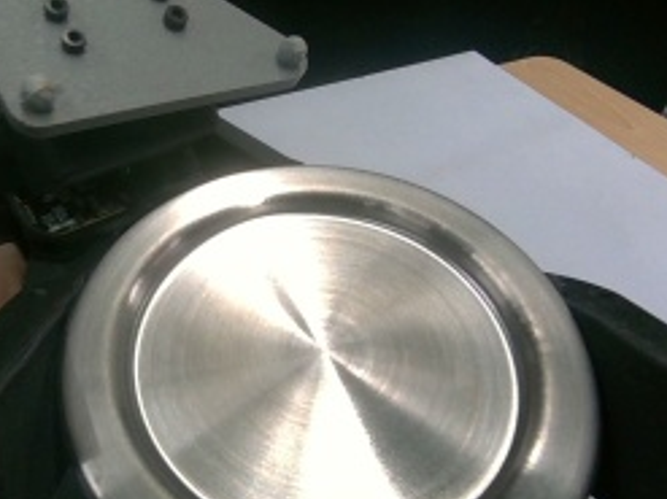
Depth to the round brushed-metal lid near <330, 381>, please. In centimetres, please. A rough figure will do.
Answer:
~7 cm
How much distance separates the camera from pixel <549, 244>, in centimetres? A rough figure will do.
Answer:
~40 cm
Measure the round brushed-metal lid near <330, 381> to pixel <376, 465>, straight line. In centimetres, please. A rough figure will do.
Answer:
~1 cm
I'd like the distance from the camera to pixel <376, 465>. In centimetres, please. A rough figure will do.
Answer:
~7 cm
How much further from the camera does pixel <544, 260> appear to be than pixel <122, 144>, in centimetres? A rough figure will do.
Answer:
~27 cm
dist pixel <549, 244> to pixel <374, 103>, in centimetres? A rough figure will do.
Answer:
~20 cm
If I drew a straight line from pixel <33, 322> to pixel <298, 252>, how long would it be, in centimetres? A rough figure will do.
Answer:
~4 cm
Find which of pixel <298, 252> and pixel <374, 103> lies farther from the camera.
Answer:
Pixel <374, 103>
